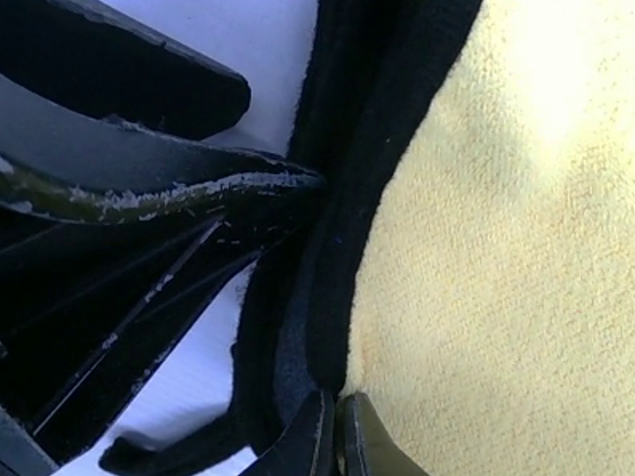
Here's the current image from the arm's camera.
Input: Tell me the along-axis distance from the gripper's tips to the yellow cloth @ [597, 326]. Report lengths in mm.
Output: 19 millimeters.
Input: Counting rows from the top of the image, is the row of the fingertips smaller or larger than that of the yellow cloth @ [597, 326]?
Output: Larger.
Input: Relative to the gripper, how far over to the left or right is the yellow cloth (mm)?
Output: Right: 64 millimeters.
